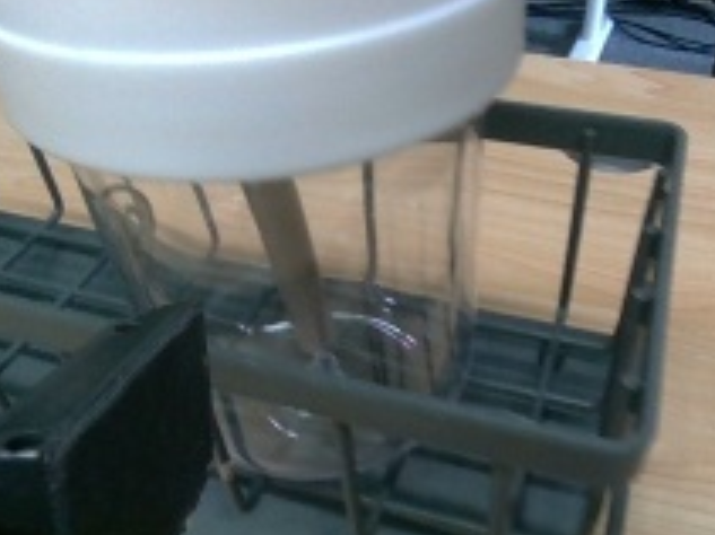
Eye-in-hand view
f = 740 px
Query: From the camera, how far is the lid at (x=235, y=15)? (Unit: centimetres) Number only.
Result: 8.5
Query: the jar at (x=293, y=313) further than 20 centimetres from cam
(Y/N)
Result: N
Query: camera to point (x=584, y=89) distance pls
(Unit: centimetres) Number only.
Result: 38.5
Query: how far away is point (x=22, y=66) from the camera in this shot
(Unit: centimetres) Number only.
Result: 9.6
Query: Which would the camera see as farther away: point (x=367, y=269) or point (x=679, y=502)?
Result: point (x=679, y=502)
Query: Does point (x=615, y=533) fall at a range of less than 30 centimetres from the camera? (Y/N)
Result: Y
Query: What's the as-the-crow-flies distance from point (x=22, y=66) to the lid at (x=235, y=15)? (Unit: centimetres) Number only.
Result: 3.0
Query: Of point (x=150, y=194) and point (x=689, y=126), which sits deeper in the scene?
Result: point (x=689, y=126)
